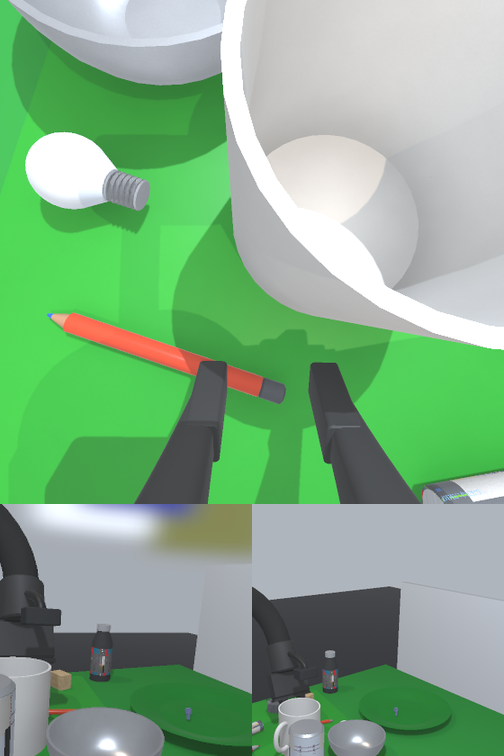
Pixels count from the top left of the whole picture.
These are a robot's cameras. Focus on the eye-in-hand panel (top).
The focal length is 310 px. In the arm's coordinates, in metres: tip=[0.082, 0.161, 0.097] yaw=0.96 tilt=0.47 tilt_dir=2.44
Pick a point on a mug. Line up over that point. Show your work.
Mug: at (371, 159)
Spot straight below the gripper: (263, 364)
Gap right in the picture ≈ 0.052 m
Gap up in the picture ≈ 0.096 m
Picture right, in the arm's axes = (cos(yaw), sin(yaw)) = (cos(0.96), sin(0.96)) = (0.574, 0.819)
Picture up, in the arm's axes = (-sin(yaw), cos(yaw)) = (-0.819, 0.574)
Move = gap right · picture right + gap up · picture up = 0.052 · (0.574, 0.819) + 0.096 · (-0.819, 0.574) = (-0.049, 0.098) m
Goal = tip + move = (0.082, 0.161) + (-0.049, 0.098) = (0.033, 0.259) m
Distance to move = √((-0.049)² + 0.098²) = 0.110 m
Lined up already (within 0.02 m)? 0.110 ≥ 0.02, so no
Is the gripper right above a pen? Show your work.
Pen: at (166, 355)
Spot straight below the gripper: (263, 364)
Gap right in the picture ≈ -0.041 m
Gap up in the picture ≈ 0.005 m
Picture right, in the arm's axes = (cos(yaw), sin(yaw)) = (cos(0.96), sin(0.96)) = (0.574, 0.819)
Picture up, in the arm's axes = (-sin(yaw), cos(yaw)) = (-0.819, 0.574)
Move = gap right · picture right + gap up · picture up = -0.041 · (0.574, 0.819) + 0.005 · (-0.819, 0.574) = (-0.028, -0.031) m
Goal = tip + move = (0.082, 0.161) + (-0.028, -0.031) = (0.054, 0.130) m
Distance to move = √((-0.028)² + (-0.031)²) = 0.042 m
Lined up (within 0.02 m)? 0.042 ≥ 0.02, so no
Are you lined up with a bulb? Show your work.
Bulb: at (80, 175)
Spot straight below the gripper: (263, 364)
Gap right in the picture ≈ -0.074 m
Gap up in the picture ≈ 0.075 m
Picture right, in the arm's axes = (cos(yaw), sin(yaw)) = (cos(0.96), sin(0.96)) = (0.574, 0.819)
Picture up, in the arm's axes = (-sin(yaw), cos(yaw)) = (-0.819, 0.574)
Move = gap right · picture right + gap up · picture up = -0.074 · (0.574, 0.819) + 0.075 · (-0.819, 0.574) = (-0.104, -0.018) m
Goal = tip + move = (0.082, 0.161) + (-0.104, -0.018) = (-0.022, 0.143) m
Distance to move = √((-0.104)² + (-0.018)²) = 0.106 m
Lined up (within 0.02 m)? 0.106 ≥ 0.02, so no
